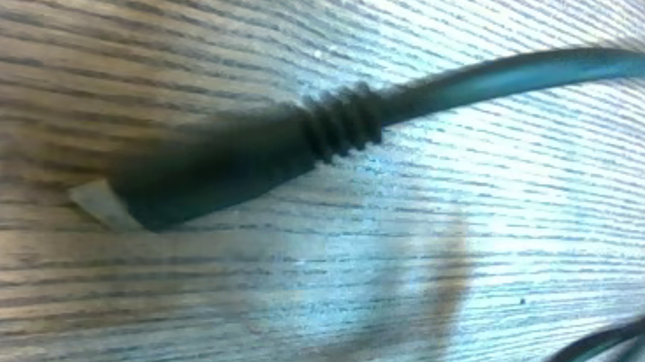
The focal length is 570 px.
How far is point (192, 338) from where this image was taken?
0.343 feet

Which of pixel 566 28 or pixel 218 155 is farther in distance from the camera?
pixel 566 28

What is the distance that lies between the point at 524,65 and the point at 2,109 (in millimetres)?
119

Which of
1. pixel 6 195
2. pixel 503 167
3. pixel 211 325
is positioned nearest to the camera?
pixel 6 195

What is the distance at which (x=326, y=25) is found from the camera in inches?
4.20

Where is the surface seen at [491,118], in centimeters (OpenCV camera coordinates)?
(4.2, -1.5, 14.3)

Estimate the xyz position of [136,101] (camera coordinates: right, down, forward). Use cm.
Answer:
(-2.9, -1.2, 8.9)

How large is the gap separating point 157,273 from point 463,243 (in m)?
0.083

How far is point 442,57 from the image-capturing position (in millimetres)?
127

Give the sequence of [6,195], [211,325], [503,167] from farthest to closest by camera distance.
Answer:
1. [503,167]
2. [211,325]
3. [6,195]

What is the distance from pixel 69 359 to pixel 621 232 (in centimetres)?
19.1

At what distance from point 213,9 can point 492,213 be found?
0.095 meters

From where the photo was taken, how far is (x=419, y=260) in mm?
140

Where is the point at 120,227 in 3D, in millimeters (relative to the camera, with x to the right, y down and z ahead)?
(-32, 8, 92)

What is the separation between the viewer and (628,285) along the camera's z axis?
0.734 ft

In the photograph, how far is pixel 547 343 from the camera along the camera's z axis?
193 mm

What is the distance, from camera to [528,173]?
159 mm

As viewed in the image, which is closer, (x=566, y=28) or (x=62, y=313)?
(x=62, y=313)

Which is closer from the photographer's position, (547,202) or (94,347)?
(94,347)

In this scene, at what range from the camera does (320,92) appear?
110mm

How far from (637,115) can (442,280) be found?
99 millimetres

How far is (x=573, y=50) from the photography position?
0.158 meters
